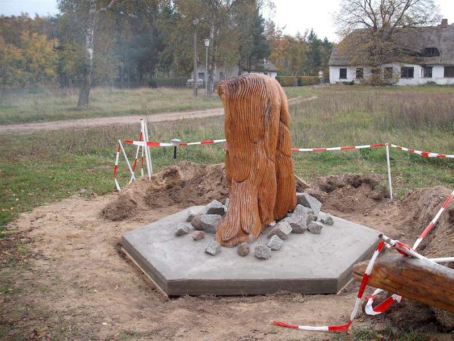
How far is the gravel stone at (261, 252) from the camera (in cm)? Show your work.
Opposite edges: (254, 252), (271, 252)
Actual span ≈ 19.9 cm
Span in the image = 271 − 254 = 17 px
Focal length ≈ 460 px
Depth = focal length × actual span ÷ span in the image = 460 × 19.9 ÷ 17 = 538.5 cm
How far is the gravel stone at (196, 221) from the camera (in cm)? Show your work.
Opposite edges: (197, 213), (197, 230)
Actual span ≈ 22.6 cm
Span in the image = 230 − 213 = 17 px
Depth = focal length × actual span ÷ span in the image = 460 × 22.6 ÷ 17 = 611.5 cm
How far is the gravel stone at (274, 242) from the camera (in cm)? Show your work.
Opposite edges: (269, 239), (280, 248)
Actual span ≈ 17.7 cm
Span in the image = √((280 − 269)² + (248 − 239)²) = 14 px
Depth = focal length × actual span ÷ span in the image = 460 × 17.7 ÷ 14 = 581.6 cm
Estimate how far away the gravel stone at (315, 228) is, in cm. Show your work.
Opposite edges: (307, 227), (323, 227)
Actual span ≈ 20.7 cm
Span in the image = 323 − 307 = 16 px
Depth = focal length × actual span ÷ span in the image = 460 × 20.7 ÷ 16 = 595.1 cm
